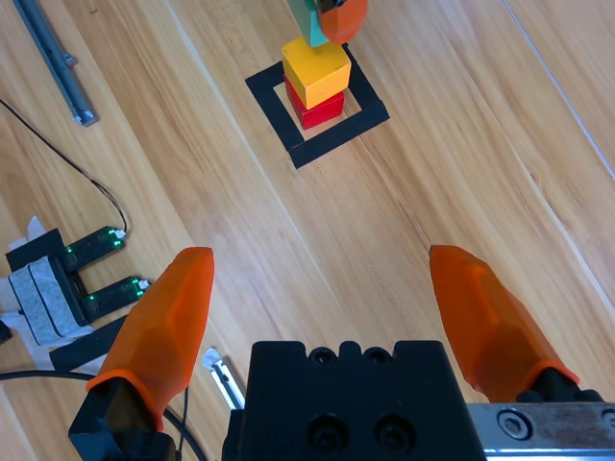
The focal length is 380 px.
Input: Is it the case that point (x=149, y=414) is closer to the camera than the metal rail at (x=54, y=60)? Format: JSON
Output: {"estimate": true}
Input: The metal rail at (x=54, y=60) is how far from point (x=157, y=46) (centimeters)? Format: JSON
Output: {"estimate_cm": 9.5}
Input: How much distance separates the camera from point (x=172, y=132) (centimeters)? Format: JSON
Output: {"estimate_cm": 36.2}
